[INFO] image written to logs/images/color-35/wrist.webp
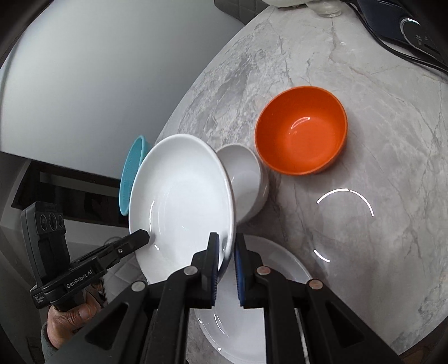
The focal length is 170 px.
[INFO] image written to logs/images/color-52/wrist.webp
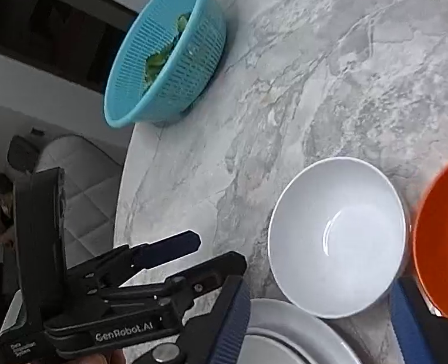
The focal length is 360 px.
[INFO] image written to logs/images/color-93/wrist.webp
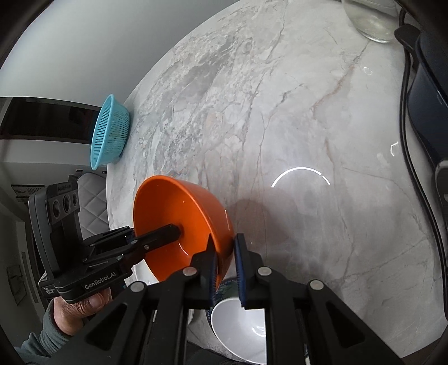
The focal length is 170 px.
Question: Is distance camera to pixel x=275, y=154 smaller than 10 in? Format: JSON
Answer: {"value": true}

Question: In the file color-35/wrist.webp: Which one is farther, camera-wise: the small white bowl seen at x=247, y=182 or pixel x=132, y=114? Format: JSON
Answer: {"value": "pixel x=132, y=114"}

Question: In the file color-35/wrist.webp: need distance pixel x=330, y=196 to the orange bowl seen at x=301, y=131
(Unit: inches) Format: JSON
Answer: {"value_in": 3.7}

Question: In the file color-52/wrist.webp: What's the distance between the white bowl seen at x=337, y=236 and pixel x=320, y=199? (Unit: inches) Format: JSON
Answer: {"value_in": 1.5}

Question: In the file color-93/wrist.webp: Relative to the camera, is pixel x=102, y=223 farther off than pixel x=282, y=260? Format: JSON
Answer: {"value": true}

